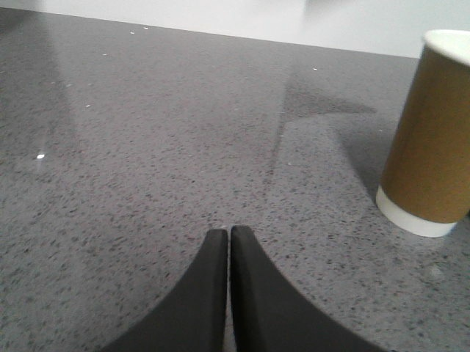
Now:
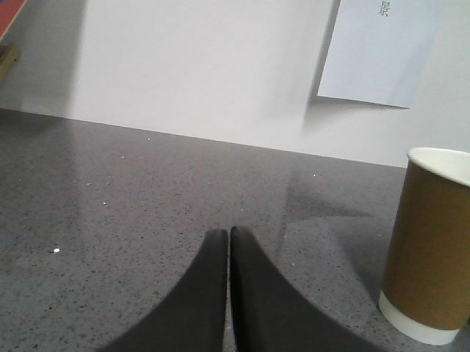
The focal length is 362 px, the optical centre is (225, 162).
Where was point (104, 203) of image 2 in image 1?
[88, 106]
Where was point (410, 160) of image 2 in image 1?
[427, 46]
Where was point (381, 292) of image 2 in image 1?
[379, 188]
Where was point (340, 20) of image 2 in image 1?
out of view
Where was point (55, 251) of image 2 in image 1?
[39, 157]
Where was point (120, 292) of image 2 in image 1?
[111, 196]
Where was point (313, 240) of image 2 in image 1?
[311, 138]
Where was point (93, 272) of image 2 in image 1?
[81, 177]
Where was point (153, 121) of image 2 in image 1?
[136, 12]
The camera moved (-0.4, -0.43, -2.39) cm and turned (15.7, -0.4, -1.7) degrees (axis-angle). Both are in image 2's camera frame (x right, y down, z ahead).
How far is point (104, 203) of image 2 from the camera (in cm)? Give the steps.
In image 1: (88, 106)
Lens distortion: small
With the camera's turn undone = (88, 106) rotated by (-15.7, 0.4, 1.7) degrees = (92, 202)
Parallax in x = 92 - 104 = -12 px
Pixels from centre = 92 - 225 = -133 px
Depth = (focal length * move right - pixels from centre * move ahead) / parallax = (362 * (-0.4) - (-133) * (-2.39)) / (-12) = (-144.8 - 317.87) / (-12) = -462.67 / (-12) = 38.6 cm
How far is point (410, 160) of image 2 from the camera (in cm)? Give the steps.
In image 1: (427, 46)
Lens distortion: small
With the camera's turn undone = (427, 46) rotated by (-15.7, 0.4, 1.7) degrees = (423, 154)
Parallax in x = 423 - 410 = 13 px
Pixels from centre = 423 - 225 = 198 px
Depth = (focal length * move right - pixels from centre * move ahead) / parallax = (362 * (-0.4) - 198 * (-2.39)) / 13 = (-144.8 - (-473.22)) / 13 = 328.42 / 13 = 25.3 cm
